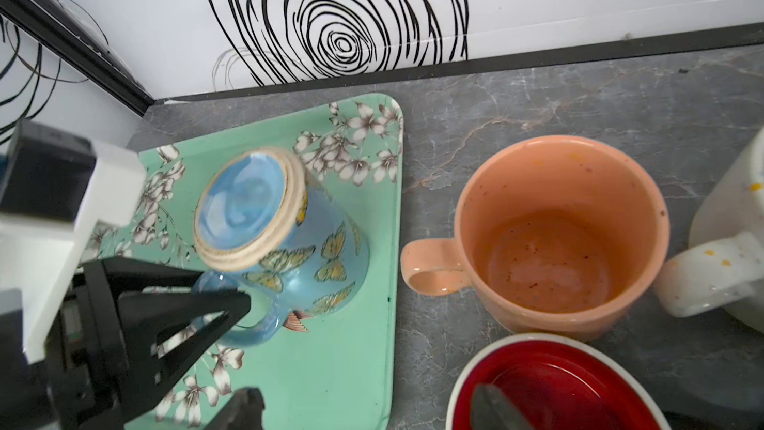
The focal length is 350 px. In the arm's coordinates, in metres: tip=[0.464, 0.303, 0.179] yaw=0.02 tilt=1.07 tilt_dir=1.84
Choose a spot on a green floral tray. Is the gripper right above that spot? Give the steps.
Green floral tray: pixel (339, 380)
Where the gripper would land: (469, 417)
Offset right in the image: about -0.093 m
Offset up in the image: about 0.025 m
Image right, in the arm's axes = (cos(yaw), sin(yaw)) = (cos(0.02), sin(0.02)) = (1.000, 0.020)
Image up, in the arm's axes = (-sin(yaw), cos(yaw)) = (-0.020, 1.000)
Move = offset right * image right + offset up * image up = -0.093 * (1.000, 0.020) + 0.025 * (-0.020, 1.000) = (-0.093, 0.023) m
New position = tip + move = (0.464, 0.303) + (-0.093, 0.023) = (0.371, 0.326) m
Distance to move = sqrt((-0.093)^2 + 0.023^2) = 0.096 m
Lined up (within 0.02 m)? 0.096 >= 0.02, so no
